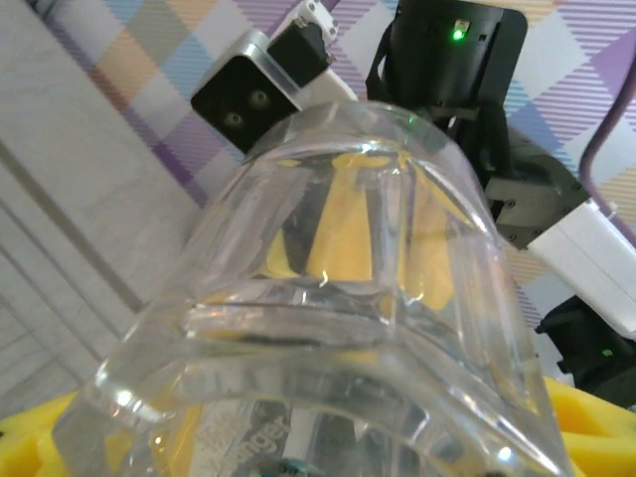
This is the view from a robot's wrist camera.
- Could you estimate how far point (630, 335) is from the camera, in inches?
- Roughly 13.3 inches.
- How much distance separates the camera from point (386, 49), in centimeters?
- Roughly 23.7 centimeters.
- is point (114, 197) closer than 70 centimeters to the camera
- Yes.
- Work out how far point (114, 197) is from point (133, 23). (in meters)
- Roughly 0.351 meters.
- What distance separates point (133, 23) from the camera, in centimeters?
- Roughly 66.6 centimeters.
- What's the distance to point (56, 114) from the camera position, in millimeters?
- Roughly 523 millimeters.
